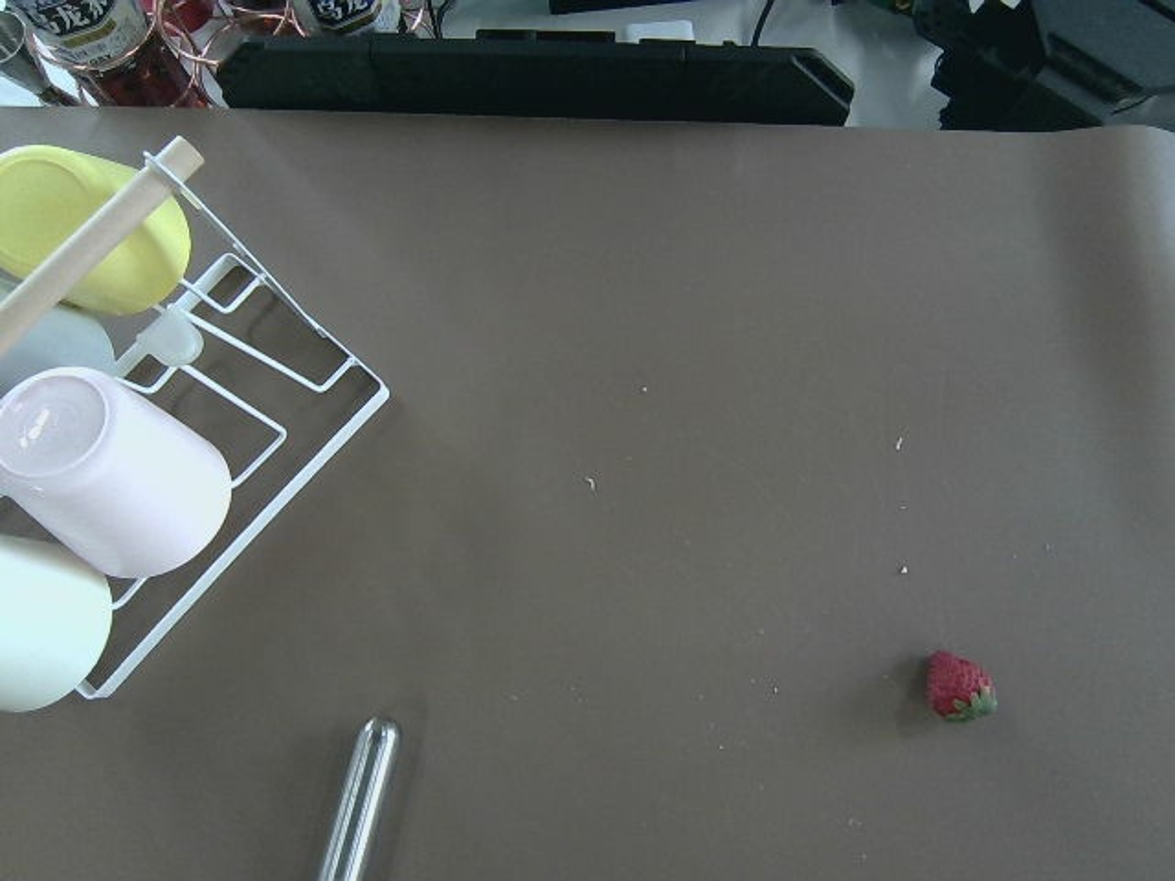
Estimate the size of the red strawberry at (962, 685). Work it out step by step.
Actual size ≈ 3.0 cm
Edge pixels: (962, 659), (962, 720)
Apparent size = 720 - 659 = 61 px
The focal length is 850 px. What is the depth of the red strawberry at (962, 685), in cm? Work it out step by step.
Depth = focal length × actual size / apparent size = 850 × 3.0 / 61 = 41.8 cm
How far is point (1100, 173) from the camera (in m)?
0.520
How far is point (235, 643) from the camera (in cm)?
46.5
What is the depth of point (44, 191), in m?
0.363
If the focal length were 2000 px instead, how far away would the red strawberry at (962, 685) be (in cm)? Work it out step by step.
Depth = focal length × actual size / apparent size = 2000 × 3.0 / 61 = 98.4 cm
